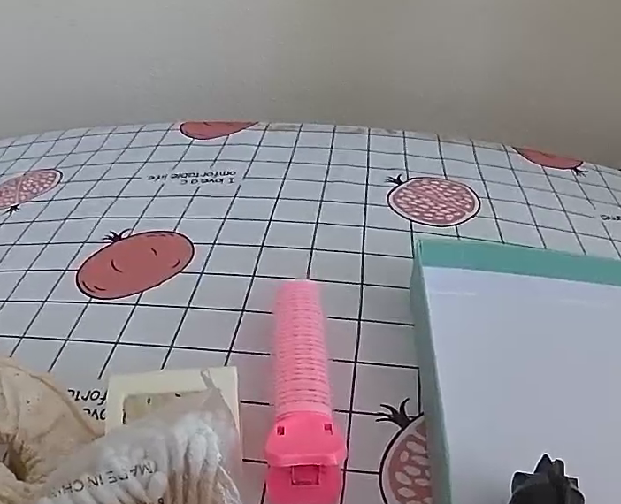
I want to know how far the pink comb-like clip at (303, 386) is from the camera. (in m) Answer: approx. 0.191 m
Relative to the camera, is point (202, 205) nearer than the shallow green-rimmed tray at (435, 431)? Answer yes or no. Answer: no
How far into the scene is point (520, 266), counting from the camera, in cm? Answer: approx. 26.5 cm
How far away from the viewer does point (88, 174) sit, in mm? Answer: approx. 403 mm
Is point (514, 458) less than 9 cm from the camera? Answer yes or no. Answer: no
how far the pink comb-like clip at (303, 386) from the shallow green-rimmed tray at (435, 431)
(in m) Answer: approx. 0.050 m
